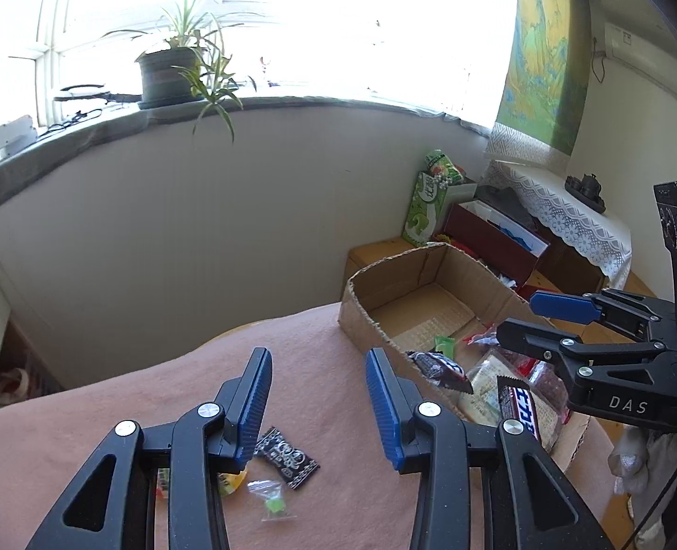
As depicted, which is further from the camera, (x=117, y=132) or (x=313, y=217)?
(x=313, y=217)

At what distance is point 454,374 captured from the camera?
201 mm

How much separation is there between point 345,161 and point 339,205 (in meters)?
0.120

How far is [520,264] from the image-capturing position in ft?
2.229

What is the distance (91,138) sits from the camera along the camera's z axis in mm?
314

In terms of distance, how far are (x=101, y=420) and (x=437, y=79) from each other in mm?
2176

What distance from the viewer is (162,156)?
0.422 meters

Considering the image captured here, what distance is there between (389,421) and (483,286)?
287 mm

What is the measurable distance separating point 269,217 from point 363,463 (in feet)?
1.839

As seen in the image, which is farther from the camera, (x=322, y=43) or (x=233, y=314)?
(x=322, y=43)

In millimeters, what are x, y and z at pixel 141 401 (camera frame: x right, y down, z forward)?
(-173, 112, 193)

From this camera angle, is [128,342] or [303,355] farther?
[128,342]

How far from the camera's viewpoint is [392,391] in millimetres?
88

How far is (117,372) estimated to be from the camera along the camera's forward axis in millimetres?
607

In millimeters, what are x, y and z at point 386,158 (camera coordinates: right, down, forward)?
(135, -317, 732)

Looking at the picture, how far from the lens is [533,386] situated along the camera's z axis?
220 mm

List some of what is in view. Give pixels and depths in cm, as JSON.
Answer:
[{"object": "black candy wrapper", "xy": [286, 457], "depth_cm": 18.0}, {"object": "pink-covered counter", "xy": [91, 420], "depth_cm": 16.0}]

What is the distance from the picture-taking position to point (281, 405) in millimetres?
221
